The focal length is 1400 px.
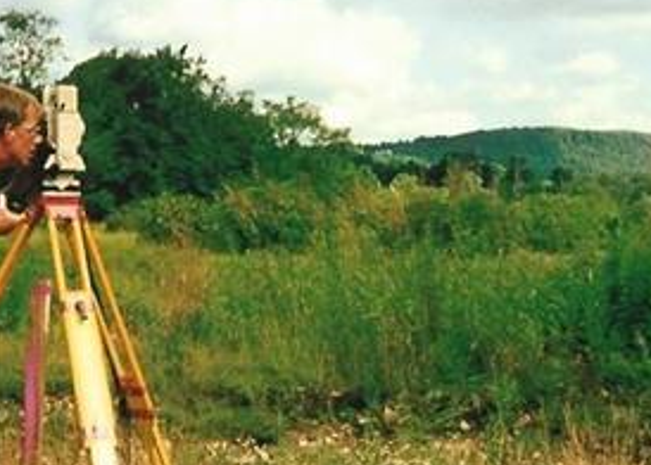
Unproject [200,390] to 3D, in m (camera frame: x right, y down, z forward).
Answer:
(-0.84, 1.06, 9.49)

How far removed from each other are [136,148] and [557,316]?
29556 mm

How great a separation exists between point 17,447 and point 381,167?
13.4 meters

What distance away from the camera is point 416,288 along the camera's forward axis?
32.3 ft

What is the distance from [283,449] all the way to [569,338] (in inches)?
89.9

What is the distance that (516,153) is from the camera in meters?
13.6

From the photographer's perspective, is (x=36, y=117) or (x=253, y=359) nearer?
(x=36, y=117)

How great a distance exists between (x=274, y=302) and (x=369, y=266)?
0.87 metres

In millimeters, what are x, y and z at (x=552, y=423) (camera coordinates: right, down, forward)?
(1272, 1072, 7820)

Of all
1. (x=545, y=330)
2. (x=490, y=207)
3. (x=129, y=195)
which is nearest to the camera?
(x=545, y=330)

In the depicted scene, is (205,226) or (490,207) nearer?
(490,207)

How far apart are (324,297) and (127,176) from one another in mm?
24740

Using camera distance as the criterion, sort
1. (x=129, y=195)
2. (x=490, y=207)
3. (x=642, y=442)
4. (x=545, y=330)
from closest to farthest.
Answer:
(x=642, y=442), (x=545, y=330), (x=490, y=207), (x=129, y=195)

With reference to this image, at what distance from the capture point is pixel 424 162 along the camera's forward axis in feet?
52.5

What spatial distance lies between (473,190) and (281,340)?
5678 mm

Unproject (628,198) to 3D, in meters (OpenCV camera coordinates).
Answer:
(2.32, -0.26, 10.65)

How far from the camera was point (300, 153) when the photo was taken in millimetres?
31853

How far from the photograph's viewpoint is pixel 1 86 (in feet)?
16.8

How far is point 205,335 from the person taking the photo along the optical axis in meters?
11.1

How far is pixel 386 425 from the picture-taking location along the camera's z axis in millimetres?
8358

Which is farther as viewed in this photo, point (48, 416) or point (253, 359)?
point (253, 359)

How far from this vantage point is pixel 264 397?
9013 mm

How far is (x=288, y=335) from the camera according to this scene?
1023 cm
